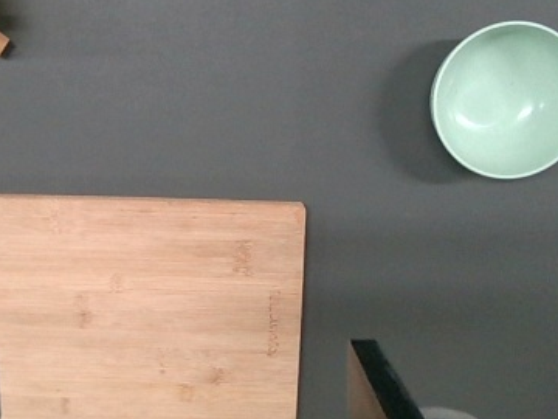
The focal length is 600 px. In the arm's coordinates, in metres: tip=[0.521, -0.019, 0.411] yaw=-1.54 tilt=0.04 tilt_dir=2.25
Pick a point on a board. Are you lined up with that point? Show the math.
Board: pixel (134, 309)
Where the gripper would land: (216, 168)
Offset right in the picture ~ -0.084 m
Offset up in the picture ~ -0.136 m
Picture right, in the arm's axes = (cos(yaw), sin(yaw)) = (cos(-1.54), sin(-1.54)) = (0.031, -1.000)
Picture up, in the arm's axes = (-sin(yaw), cos(yaw)) = (1.000, 0.031)
Move = offset right * picture right + offset up * picture up = -0.084 * (0.031, -1.000) + (-0.136) * (1.000, 0.031) = (-0.139, 0.080) m
Target = tip + move = (0.521, -0.019) + (-0.139, 0.080) = (0.382, 0.061) m
Distance to move = sqrt((-0.139)**2 + 0.080**2) = 0.160 m
Lined up (within 0.02 m)? 0.160 >= 0.02, so no
